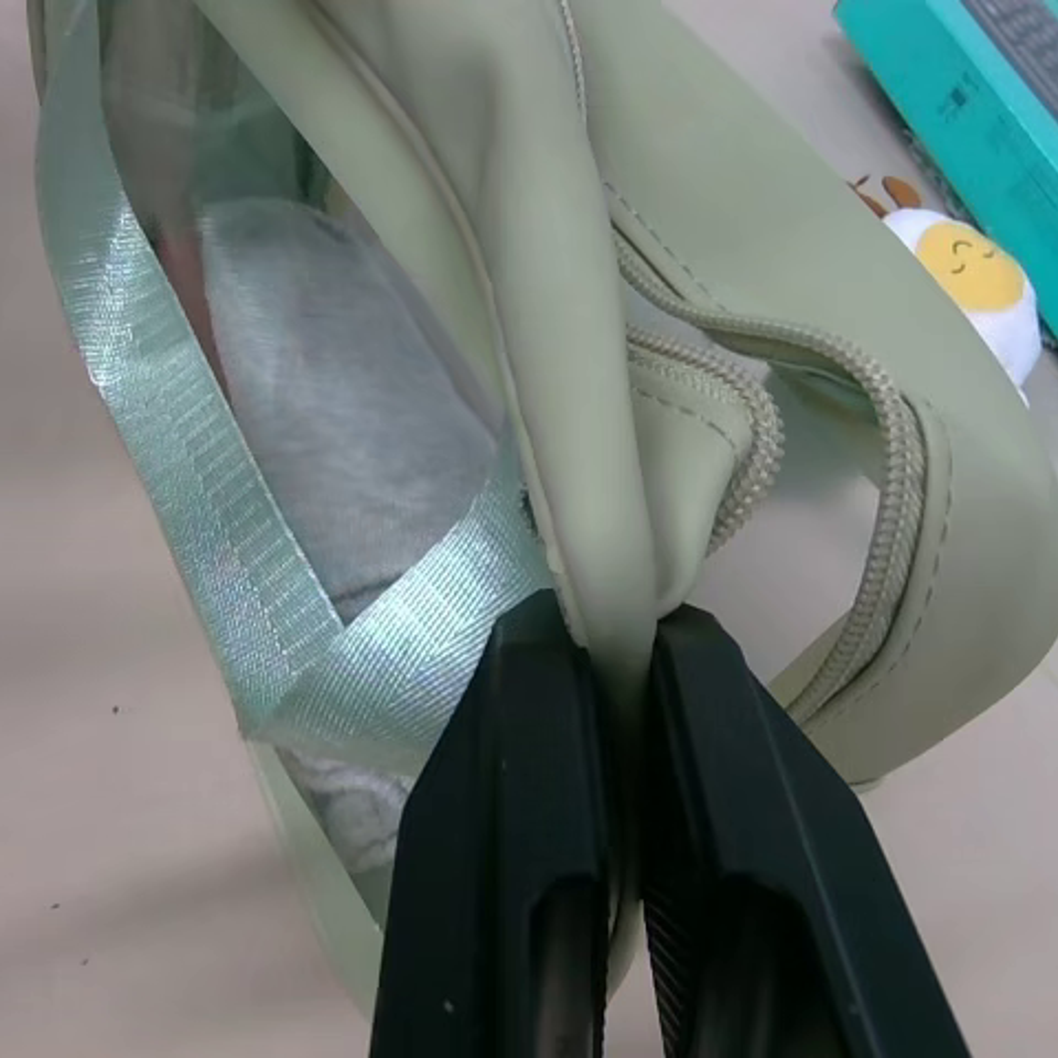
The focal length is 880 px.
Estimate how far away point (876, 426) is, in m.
0.089
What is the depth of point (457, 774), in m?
0.067
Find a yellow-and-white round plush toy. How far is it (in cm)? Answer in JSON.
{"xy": [973, 270], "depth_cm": 35.5}
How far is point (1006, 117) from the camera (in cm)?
42.9
